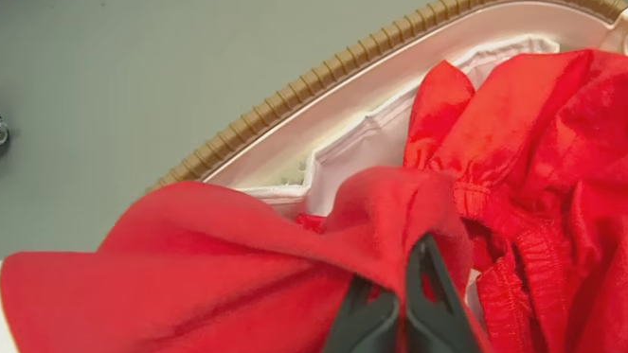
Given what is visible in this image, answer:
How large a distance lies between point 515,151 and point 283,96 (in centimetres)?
11.5

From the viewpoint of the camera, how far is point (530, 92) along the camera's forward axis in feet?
0.712

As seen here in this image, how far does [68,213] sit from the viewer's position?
1.296 ft

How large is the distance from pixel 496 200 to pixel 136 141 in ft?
0.990

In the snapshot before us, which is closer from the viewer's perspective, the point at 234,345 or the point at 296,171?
the point at 234,345

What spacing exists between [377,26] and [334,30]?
0.037 meters

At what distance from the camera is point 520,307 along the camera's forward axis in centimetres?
20.8

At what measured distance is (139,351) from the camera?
0.465ft

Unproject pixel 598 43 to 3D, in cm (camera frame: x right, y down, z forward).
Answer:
(14.5, -7.0, 22.1)

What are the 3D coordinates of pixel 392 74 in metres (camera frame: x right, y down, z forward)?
(0.042, -0.055, 0.246)

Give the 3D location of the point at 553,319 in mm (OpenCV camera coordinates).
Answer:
(108, 64, 190)

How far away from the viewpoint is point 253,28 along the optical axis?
42.9 centimetres

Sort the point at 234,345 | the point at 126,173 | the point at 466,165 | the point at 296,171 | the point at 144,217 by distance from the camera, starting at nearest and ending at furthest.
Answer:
the point at 234,345
the point at 144,217
the point at 466,165
the point at 296,171
the point at 126,173

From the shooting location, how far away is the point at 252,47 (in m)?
0.422

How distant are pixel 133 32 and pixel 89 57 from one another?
4.4cm

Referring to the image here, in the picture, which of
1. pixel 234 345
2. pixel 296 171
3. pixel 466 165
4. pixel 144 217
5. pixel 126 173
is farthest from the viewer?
pixel 126 173

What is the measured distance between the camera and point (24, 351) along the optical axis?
0.501 ft

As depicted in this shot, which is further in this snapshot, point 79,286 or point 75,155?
point 75,155

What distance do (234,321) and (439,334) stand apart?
0.079 meters

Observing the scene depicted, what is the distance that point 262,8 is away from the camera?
43.5 cm

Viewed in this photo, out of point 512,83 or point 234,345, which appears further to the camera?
point 512,83

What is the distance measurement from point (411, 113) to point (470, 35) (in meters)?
0.053

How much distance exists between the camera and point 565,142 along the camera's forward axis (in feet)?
0.683
